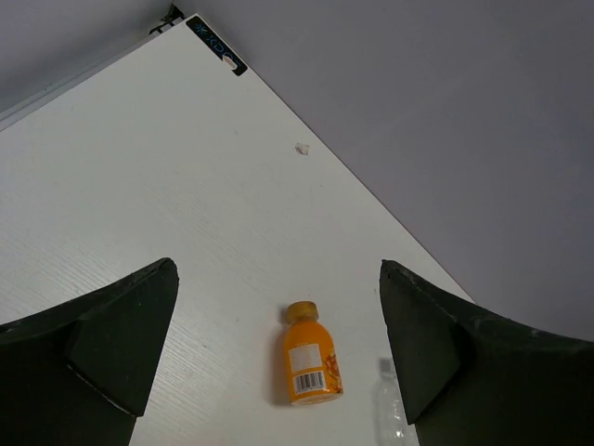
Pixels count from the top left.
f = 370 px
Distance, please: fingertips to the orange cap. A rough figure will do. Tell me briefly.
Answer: The gap between the jaw tips and the orange cap is about 333 millimetres.
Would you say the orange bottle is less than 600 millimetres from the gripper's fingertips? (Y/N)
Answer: Y
